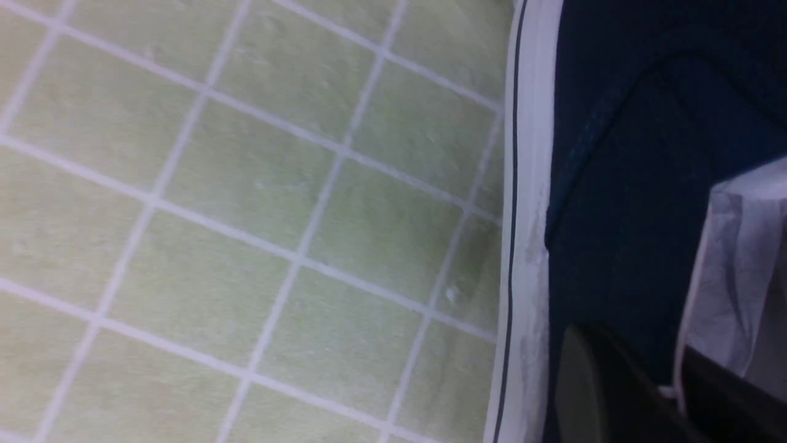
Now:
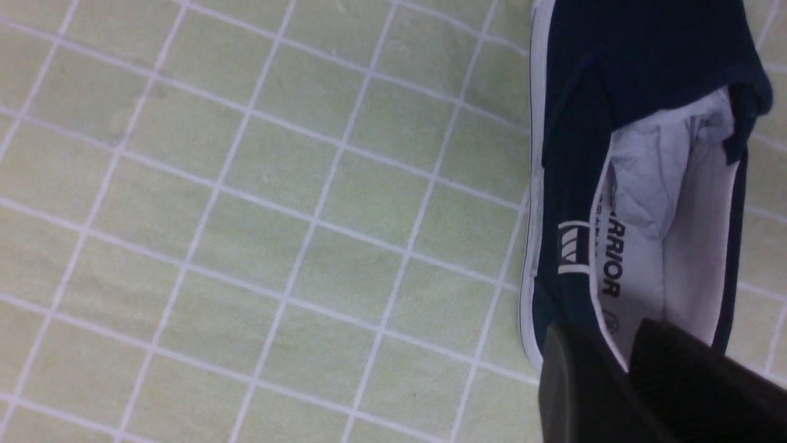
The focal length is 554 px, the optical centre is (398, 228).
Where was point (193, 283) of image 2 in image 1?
out of view
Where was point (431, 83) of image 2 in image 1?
[303, 115]
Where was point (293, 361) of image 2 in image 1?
out of view
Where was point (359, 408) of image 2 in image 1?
out of view
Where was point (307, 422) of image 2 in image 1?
out of view
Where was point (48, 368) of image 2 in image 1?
out of view
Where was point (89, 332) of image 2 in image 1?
out of view
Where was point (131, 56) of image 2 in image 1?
out of view
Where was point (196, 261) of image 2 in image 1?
out of view
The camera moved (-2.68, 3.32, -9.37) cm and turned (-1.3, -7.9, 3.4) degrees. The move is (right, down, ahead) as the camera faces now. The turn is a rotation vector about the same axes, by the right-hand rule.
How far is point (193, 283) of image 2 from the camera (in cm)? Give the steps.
Same point in image 1: out of view, so can't triangulate
Depth by eye ≈ 26.9 cm
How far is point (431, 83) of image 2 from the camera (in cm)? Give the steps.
Same point in image 1: (303, 115)
Lens distortion: small
With the camera's turn undone = (303, 115) rotated by (1.3, 7.9, -3.4) degrees = (373, 107)
Disparity in x = 373 - 431 = -58 px
Pixels from centre = 373 - 398 = -25 px
Depth = (focal length · move right - pixels from centre · move ahead) / disparity = (554 · (-2.68) - (-25) · (-9.37)) / (-58) = (-1484.72 - 234.25) / (-58) = -1718.97 / (-58) = 29.6 cm
